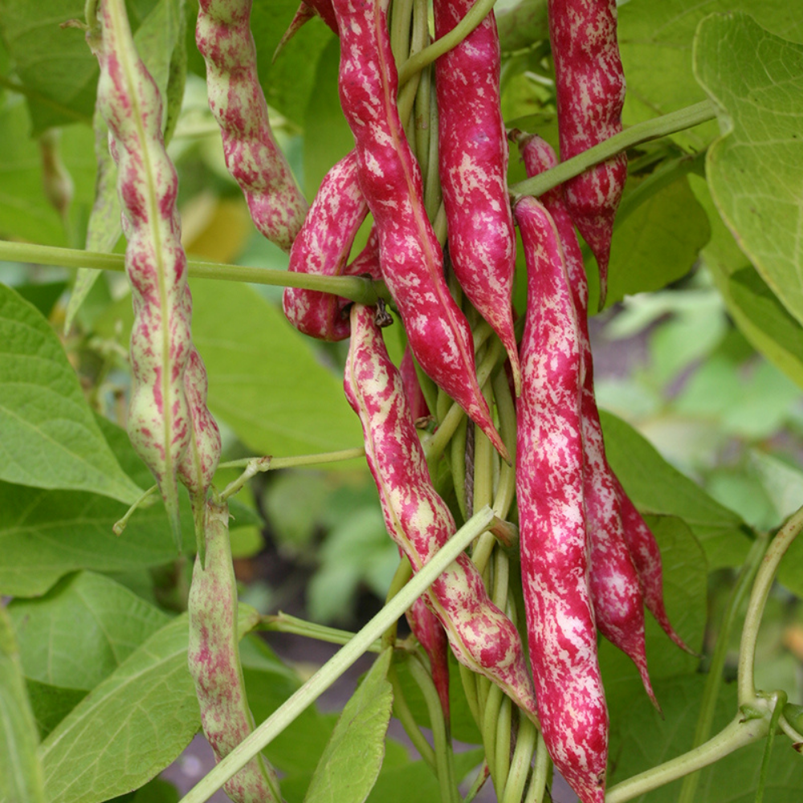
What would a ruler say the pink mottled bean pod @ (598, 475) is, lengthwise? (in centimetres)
14.1 centimetres
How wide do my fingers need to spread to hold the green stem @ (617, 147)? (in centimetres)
0.4 centimetres
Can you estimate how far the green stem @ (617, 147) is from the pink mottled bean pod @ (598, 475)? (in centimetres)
8.0 centimetres
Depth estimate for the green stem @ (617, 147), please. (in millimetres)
326 millimetres
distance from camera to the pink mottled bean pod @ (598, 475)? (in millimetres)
343 millimetres
